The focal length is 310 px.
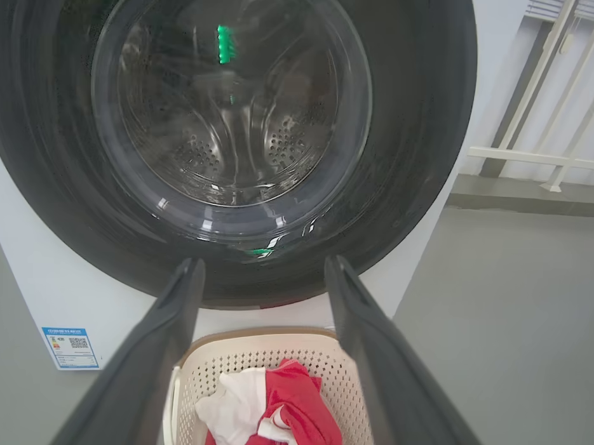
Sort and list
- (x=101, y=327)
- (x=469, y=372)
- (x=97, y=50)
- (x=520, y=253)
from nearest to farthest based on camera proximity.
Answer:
(x=97, y=50), (x=101, y=327), (x=469, y=372), (x=520, y=253)

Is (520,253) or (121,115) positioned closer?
(121,115)

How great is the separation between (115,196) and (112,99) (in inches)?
4.30

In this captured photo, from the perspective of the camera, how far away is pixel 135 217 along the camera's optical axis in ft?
1.18

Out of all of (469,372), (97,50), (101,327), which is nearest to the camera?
(97,50)

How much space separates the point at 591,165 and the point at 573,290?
70.9cm

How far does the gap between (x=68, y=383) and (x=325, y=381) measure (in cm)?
45.8

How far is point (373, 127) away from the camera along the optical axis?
1.134 feet

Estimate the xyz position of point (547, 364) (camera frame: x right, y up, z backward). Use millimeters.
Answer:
(551, -314, -724)

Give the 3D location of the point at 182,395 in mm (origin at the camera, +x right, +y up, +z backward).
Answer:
(-157, -239, -412)

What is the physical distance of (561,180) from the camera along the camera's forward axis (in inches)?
57.01

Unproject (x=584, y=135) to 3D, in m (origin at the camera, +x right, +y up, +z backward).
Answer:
(1.156, 0.352, -1.308)

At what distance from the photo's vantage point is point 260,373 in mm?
502

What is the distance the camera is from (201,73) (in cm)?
32.6

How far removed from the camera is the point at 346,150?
0.38 m

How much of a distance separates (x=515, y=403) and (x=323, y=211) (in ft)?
1.87

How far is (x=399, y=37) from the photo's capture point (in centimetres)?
29.5

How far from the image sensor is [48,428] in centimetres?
44.2

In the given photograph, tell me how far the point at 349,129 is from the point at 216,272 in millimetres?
241

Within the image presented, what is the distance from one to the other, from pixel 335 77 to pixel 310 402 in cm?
42.9

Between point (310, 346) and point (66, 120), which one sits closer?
point (66, 120)

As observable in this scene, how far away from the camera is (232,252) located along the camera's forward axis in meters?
0.40

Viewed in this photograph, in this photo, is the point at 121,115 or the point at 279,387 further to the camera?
the point at 279,387
